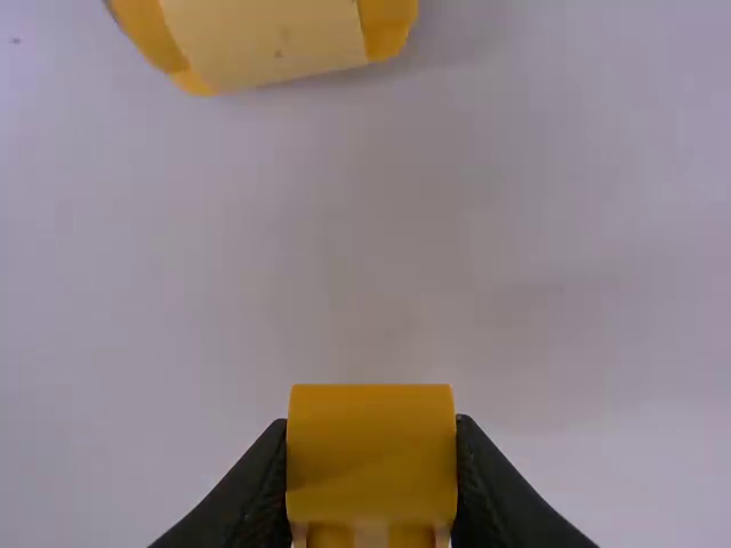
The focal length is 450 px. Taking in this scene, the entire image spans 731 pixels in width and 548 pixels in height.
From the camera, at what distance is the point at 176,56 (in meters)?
0.08

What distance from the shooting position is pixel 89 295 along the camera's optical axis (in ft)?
0.45

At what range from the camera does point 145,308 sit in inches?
5.49

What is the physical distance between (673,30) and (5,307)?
20.1cm

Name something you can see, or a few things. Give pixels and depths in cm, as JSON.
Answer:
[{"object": "yellow block", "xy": [371, 458], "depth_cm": 8.2}]

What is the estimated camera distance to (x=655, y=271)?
13.2 cm

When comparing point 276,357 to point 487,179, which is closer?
point 487,179

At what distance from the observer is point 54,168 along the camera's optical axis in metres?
0.12

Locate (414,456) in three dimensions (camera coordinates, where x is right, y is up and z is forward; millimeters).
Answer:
(9, -32, 82)

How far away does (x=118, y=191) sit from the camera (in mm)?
122

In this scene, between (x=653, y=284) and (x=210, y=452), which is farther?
(x=210, y=452)

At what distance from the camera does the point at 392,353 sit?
0.15m

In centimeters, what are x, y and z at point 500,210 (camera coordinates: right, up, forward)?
(3.7, 1.9, 12.4)

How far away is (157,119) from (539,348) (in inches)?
5.14

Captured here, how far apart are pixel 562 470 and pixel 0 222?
0.21 metres

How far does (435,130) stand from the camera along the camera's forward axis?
4.52 inches

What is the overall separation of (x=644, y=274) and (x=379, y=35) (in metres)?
0.10

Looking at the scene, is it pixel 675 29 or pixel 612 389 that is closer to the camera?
pixel 675 29
